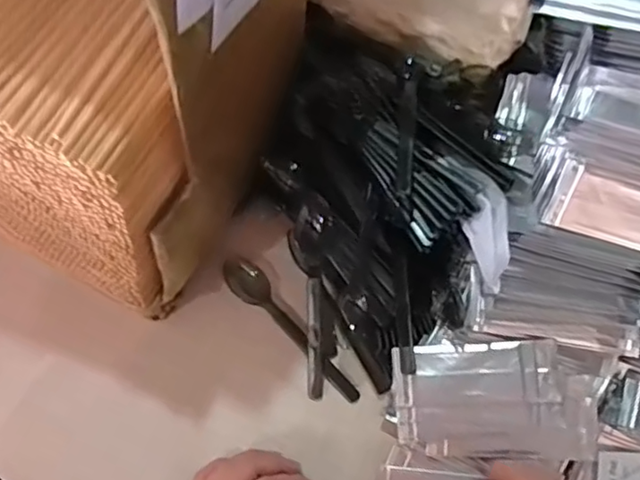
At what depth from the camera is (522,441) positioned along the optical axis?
0.452m

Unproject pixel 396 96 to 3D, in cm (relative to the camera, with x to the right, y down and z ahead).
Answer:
(6.0, -11.3, 52.0)

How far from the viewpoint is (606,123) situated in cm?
46.3

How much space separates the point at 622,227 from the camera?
1.577 ft

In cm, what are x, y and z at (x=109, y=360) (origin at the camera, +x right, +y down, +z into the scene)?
(-18.4, 10.6, 51.0)

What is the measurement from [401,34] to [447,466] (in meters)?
0.366

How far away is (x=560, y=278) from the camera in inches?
18.04

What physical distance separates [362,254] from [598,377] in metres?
0.206

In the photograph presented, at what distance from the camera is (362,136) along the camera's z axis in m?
0.505

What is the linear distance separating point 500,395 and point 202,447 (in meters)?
0.245

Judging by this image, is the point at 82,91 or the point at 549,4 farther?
the point at 549,4

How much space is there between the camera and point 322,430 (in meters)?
0.494

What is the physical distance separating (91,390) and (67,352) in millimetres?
39

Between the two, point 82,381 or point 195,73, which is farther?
point 82,381

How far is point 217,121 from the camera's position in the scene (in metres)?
0.434

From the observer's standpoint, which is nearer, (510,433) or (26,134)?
(26,134)

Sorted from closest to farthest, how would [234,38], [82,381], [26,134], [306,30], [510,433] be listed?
1. [26,134]
2. [234,38]
3. [510,433]
4. [82,381]
5. [306,30]

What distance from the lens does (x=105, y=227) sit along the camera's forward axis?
1.318 ft

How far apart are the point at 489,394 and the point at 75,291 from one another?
1.166 ft

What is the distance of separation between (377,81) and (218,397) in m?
0.294

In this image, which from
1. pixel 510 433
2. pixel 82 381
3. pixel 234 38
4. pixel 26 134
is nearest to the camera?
pixel 26 134

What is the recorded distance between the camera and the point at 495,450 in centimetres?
45.5

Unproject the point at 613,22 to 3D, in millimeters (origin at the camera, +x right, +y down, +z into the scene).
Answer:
(198, -143, 451)
